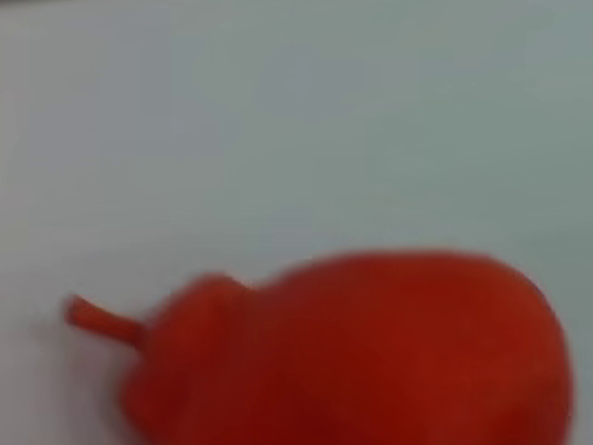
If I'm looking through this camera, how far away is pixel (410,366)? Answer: 23.8 centimeters
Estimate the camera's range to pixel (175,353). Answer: 26.8 centimeters
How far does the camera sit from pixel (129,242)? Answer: 31.1 centimeters
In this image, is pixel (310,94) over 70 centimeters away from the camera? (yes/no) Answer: no
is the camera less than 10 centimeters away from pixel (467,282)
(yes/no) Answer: no
